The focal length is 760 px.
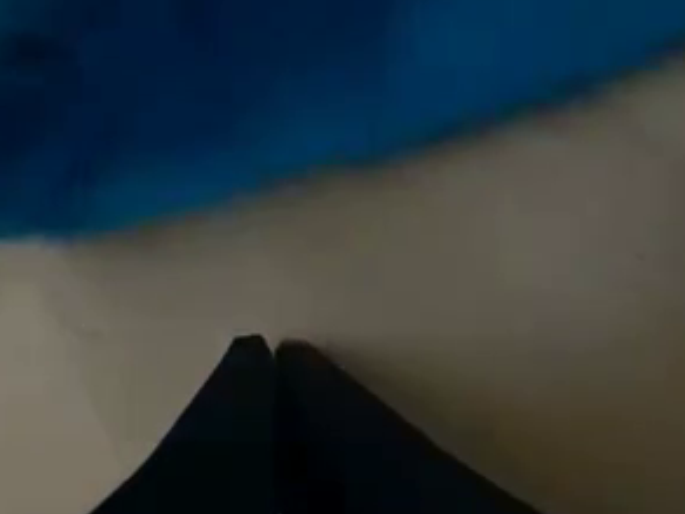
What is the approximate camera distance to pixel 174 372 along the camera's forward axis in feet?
0.394

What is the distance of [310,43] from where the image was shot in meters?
0.101

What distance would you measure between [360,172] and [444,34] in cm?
2.1

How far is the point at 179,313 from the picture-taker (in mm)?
120

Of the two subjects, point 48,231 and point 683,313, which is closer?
point 683,313

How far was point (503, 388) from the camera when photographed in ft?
0.320

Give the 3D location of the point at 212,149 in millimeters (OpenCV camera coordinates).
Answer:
(-19, -16, 109)

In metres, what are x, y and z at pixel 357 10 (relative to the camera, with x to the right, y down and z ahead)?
(0.002, -0.031, 0.098)

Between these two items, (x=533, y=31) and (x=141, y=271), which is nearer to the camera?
(x=533, y=31)

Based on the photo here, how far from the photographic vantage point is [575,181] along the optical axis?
0.308 feet

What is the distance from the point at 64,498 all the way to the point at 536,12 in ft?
0.354

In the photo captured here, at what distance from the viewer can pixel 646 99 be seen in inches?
3.57

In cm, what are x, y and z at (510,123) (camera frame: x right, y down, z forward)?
(2.0, -1.6, 9.7)

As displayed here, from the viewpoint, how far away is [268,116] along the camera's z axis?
10.5 centimetres

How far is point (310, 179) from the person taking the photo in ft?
0.358

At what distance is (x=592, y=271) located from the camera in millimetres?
93

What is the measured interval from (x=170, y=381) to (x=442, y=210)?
51 millimetres

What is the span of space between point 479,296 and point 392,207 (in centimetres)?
1.6

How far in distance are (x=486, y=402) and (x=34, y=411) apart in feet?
0.273
